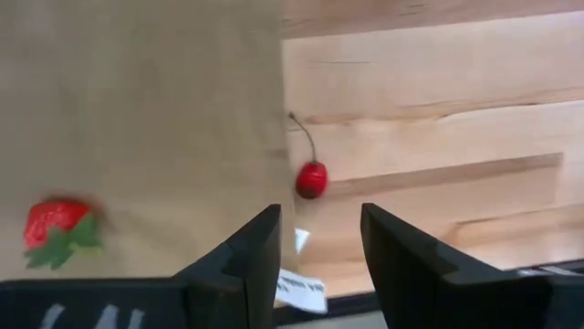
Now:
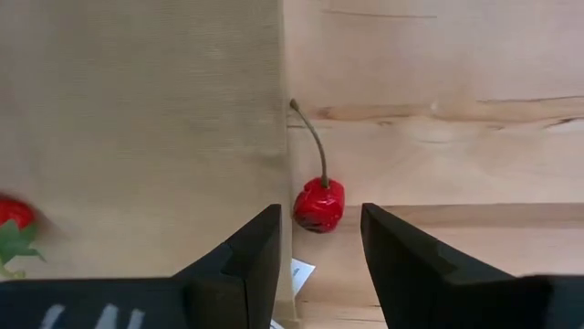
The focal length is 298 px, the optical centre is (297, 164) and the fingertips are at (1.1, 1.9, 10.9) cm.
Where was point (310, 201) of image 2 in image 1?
[306, 178]
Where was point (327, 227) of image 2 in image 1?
[319, 191]
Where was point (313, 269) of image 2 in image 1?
[309, 235]
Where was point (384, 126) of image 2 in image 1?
[346, 126]
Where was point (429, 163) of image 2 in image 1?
[375, 147]
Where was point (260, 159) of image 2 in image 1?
[269, 153]
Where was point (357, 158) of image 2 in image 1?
[333, 147]
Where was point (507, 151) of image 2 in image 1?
[418, 136]
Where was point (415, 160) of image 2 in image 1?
[367, 146]
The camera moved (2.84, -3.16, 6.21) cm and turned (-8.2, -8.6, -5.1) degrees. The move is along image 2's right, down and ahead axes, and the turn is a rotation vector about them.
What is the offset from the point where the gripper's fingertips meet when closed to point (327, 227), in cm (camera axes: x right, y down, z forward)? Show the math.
Same point in image 1: (319, 191)
Lens distortion: small
Without the rotation = (319, 191) rotated by (8.2, 8.6, 5.1) degrees = (364, 152)
Disparity in y = 152 - 227 = -75 px
Pixels from centre = 152 - 164 = -12 px
Depth = (focal length * move down - pixels from centre * move ahead) / disparity = (298 * (-3.16) - (-12) * 6.21) / (-75) = (-941.68 - (-74.52)) / (-75) = -867.16 / (-75) = 11.6 cm
Right of the camera = (x - centre x) * depth / focal length = (327 - 297) * 11.6 / 298 = 1.2 cm
Down from the camera = (y - centre y) * depth / focal length = (227 - 164) * 11.6 / 298 = 2.5 cm
Offset = (right, down, depth) - fingertips = (1.2, 2.5, 11.6) - (1.1, 1.9, 10.9) = (0.1, 0.6, 0.7) cm
Between the fingers? yes
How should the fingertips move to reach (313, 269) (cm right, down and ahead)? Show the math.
Same point in image 1: (309, 235)
Lens distortion: small
Without the rotation = (309, 235) rotated by (8.2, 8.6, 5.1) degrees = (349, 195)
Disparity in y = 195 - 269 = -74 px
Pixels from centre = 195 - 164 = 31 px
Depth = (focal length * move down - pixels from centre * move ahead) / disparity = (298 * (-3.16) - 31 * 6.21) / (-74) = (-941.68 - 192.51) / (-74) = -1134.19 / (-74) = 15.3 cm
Right of the camera = (x - centre x) * depth / focal length = (313 - 297) * 15.3 / 298 = 0.8 cm
Down from the camera = (y - centre y) * depth / focal length = (269 - 164) * 15.3 / 298 = 5.4 cm
Offset = (right, down, depth) - fingertips = (0.8, 5.4, 15.3) - (1.1, 1.9, 10.9) = (-0.3, 3.5, 4.4) cm
Between the fingers? no
